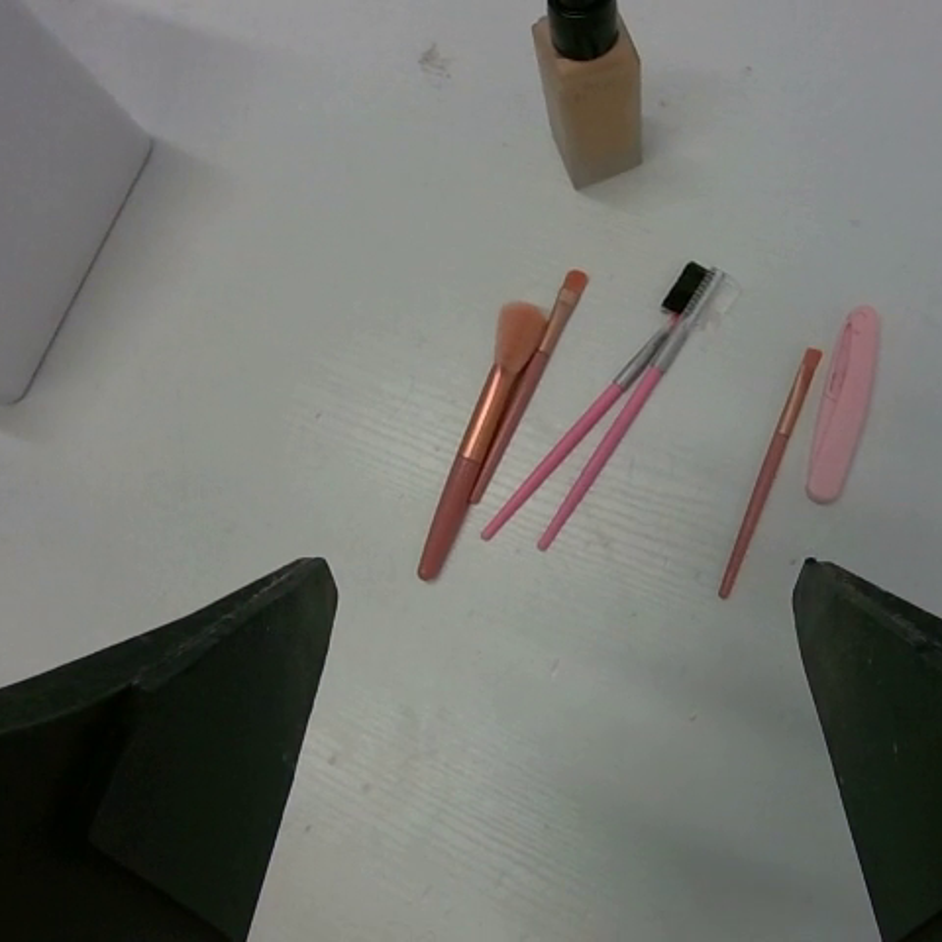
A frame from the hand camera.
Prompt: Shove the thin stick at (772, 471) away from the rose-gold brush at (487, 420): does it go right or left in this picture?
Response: right

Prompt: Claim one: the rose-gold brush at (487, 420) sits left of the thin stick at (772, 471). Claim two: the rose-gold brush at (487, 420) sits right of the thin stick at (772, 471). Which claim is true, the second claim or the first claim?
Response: the first claim

